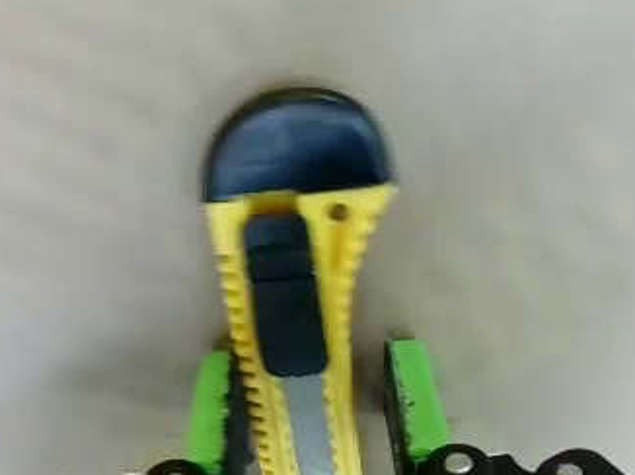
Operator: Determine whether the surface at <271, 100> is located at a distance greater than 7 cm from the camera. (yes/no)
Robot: yes
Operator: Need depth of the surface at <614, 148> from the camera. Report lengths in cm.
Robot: The surface at <614, 148> sits about 14 cm away.
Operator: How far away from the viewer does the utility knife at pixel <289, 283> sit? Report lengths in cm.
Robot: That's 13 cm.
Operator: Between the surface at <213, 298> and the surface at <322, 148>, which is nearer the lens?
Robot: Should be the surface at <322, 148>.
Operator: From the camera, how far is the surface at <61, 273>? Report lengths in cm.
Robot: It's roughly 15 cm from the lens.
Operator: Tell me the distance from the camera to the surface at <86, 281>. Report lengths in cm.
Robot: 15 cm, roughly.
